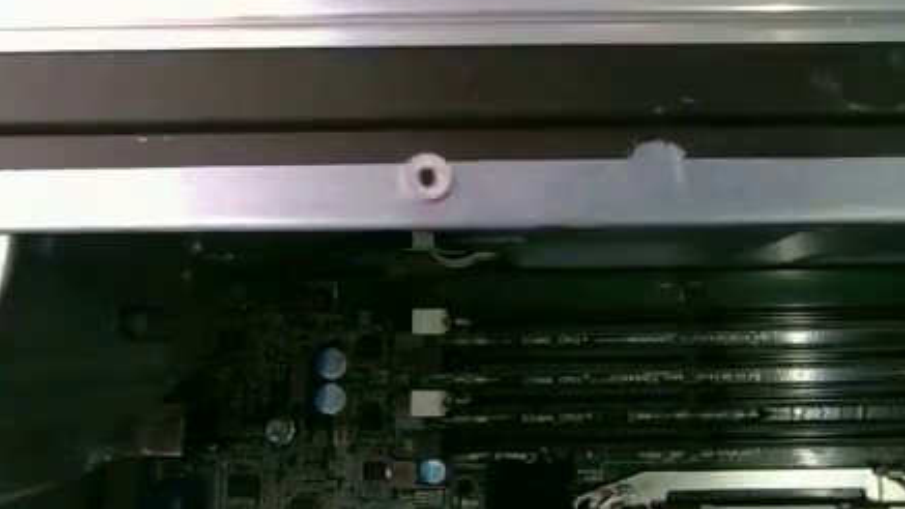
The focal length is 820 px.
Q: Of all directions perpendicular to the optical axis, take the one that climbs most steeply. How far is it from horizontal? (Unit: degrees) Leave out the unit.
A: 8
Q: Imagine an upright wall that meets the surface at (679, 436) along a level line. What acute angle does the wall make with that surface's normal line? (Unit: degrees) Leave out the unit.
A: 4
